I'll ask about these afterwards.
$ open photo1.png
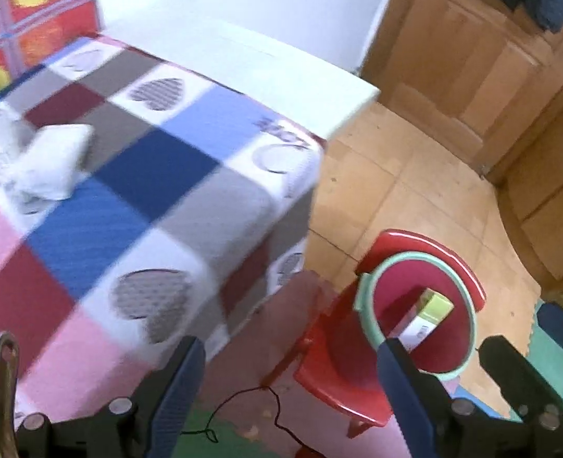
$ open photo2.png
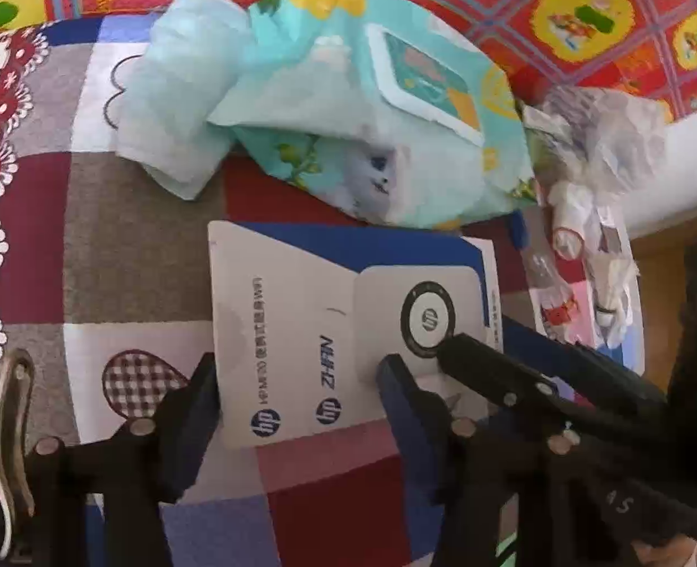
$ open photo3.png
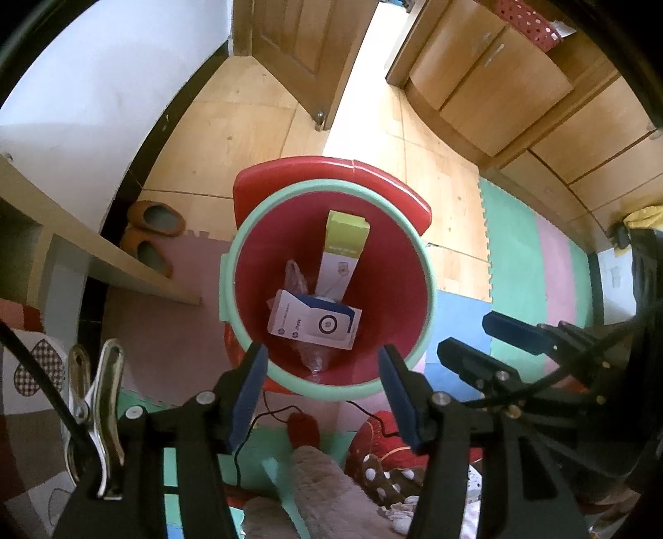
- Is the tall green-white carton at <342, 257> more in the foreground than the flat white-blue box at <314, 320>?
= Yes
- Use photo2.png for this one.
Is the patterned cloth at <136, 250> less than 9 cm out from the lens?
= No
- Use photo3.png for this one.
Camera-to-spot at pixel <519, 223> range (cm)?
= 104
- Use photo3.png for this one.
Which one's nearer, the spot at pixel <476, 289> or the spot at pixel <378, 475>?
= spot at pixel <378, 475>
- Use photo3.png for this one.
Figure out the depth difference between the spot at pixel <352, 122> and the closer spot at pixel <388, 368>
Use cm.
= 84
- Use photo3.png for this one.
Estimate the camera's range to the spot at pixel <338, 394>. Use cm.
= 22
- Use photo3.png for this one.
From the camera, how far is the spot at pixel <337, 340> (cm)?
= 43
